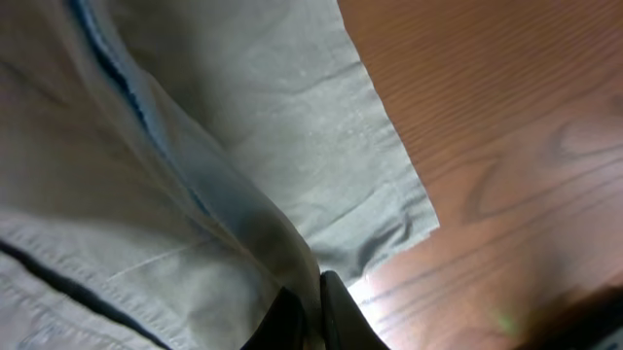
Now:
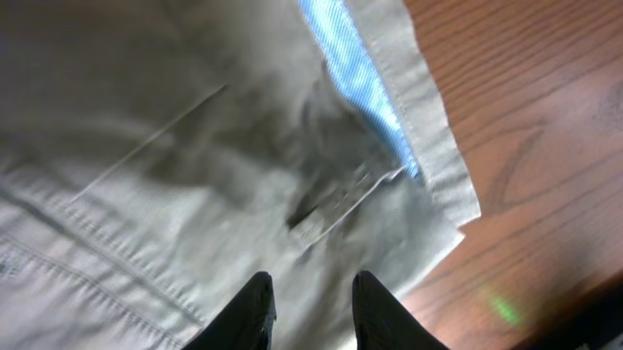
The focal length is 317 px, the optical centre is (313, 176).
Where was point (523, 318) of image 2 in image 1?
[513, 322]
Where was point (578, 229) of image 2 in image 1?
[550, 243]
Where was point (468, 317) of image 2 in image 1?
[463, 312]
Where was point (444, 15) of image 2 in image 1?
[419, 87]
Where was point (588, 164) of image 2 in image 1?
[545, 189]
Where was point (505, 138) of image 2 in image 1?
[473, 165]
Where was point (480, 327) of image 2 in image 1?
[475, 324]
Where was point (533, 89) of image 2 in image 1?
[489, 132]
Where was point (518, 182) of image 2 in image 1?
[488, 198]
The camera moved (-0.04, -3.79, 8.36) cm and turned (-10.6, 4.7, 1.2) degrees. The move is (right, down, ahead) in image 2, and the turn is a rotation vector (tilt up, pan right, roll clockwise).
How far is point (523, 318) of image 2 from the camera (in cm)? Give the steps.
Same point in image 1: (513, 322)
Lens distortion: small
With the camera's turn undone = (513, 322) rotated by (10.6, -4.7, -1.2) degrees = (470, 248)
Disparity in y = 248 − 318 = -70 px
Pixels from centre = 248 − 176 = 72 px
Depth = (focal length × move down − pixels from centre × move ahead) / disparity = (317 × (-3.79) − 72 × 8.36) / (-70) = (-1201.43 − 601.92) / (-70) = -1803.35 / (-70) = 25.8 cm
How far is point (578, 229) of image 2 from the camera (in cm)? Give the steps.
Same point in image 1: (550, 243)
Lens distortion: small
With the camera's turn undone = (550, 243) rotated by (10.6, -4.7, -1.2) degrees = (508, 177)
Disparity in x = 508 − 578 = -70 px
Pixels from centre = 508 − 313 = 195 px
Depth = (focal length × move right − pixels from centre × move ahead) / disparity = (317 × (-0.04) − 195 × 8.36) / (-70) = (-12.68 − 1630.2) / (-70) = -1642.88 / (-70) = 23.5 cm
